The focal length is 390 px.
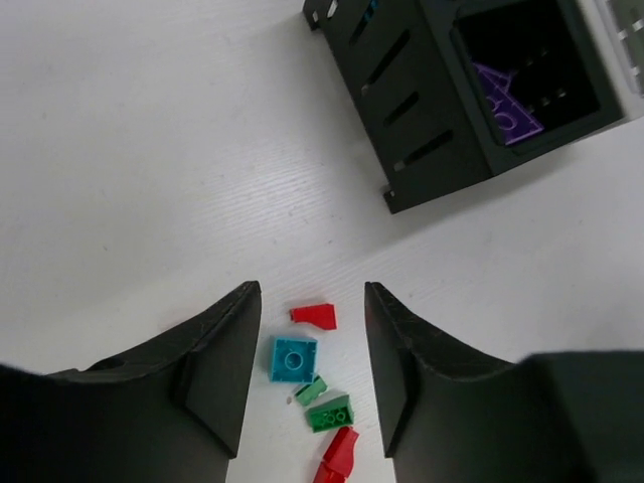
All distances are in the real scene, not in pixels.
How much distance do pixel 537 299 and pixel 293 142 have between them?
266mm

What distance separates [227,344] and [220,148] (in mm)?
229

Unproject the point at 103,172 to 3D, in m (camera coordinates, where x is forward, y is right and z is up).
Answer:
(0.281, -0.159, 0.054)

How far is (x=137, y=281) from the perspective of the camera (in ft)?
0.92

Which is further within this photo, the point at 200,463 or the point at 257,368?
the point at 257,368

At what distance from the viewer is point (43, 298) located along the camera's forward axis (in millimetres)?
265

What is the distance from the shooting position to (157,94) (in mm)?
294

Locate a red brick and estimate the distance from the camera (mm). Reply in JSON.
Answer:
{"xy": [314, 316], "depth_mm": 297}

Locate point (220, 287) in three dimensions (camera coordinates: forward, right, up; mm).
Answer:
(295, -78, -30)

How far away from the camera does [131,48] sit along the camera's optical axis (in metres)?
0.29

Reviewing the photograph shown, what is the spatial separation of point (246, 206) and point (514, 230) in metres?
0.25

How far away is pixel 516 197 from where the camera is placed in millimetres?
368

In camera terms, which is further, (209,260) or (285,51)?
(285,51)

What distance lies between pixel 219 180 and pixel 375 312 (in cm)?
21.9

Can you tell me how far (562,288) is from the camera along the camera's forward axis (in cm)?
37.4

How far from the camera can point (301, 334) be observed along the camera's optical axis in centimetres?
30.7

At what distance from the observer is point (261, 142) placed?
1.021 feet

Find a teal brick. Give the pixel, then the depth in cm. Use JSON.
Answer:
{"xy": [294, 358], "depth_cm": 28.7}

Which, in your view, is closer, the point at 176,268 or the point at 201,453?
the point at 201,453
